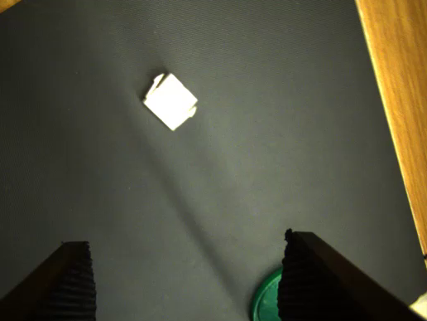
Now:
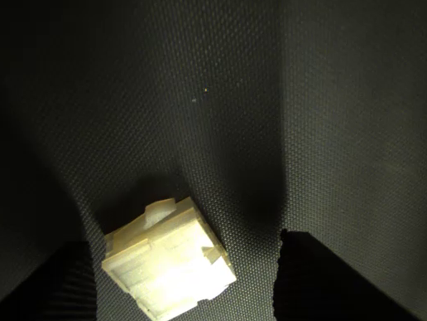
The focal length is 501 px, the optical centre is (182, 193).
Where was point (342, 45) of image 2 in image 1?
out of view
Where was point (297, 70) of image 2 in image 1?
out of view
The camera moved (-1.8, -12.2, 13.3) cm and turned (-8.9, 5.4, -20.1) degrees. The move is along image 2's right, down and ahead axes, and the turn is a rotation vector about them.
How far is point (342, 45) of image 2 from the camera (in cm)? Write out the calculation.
Same point in image 1: out of view, so can't triangulate
Depth ≈ 11.0 cm
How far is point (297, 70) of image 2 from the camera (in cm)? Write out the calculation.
Same point in image 1: out of view, so can't triangulate
Depth ≈ 11.2 cm
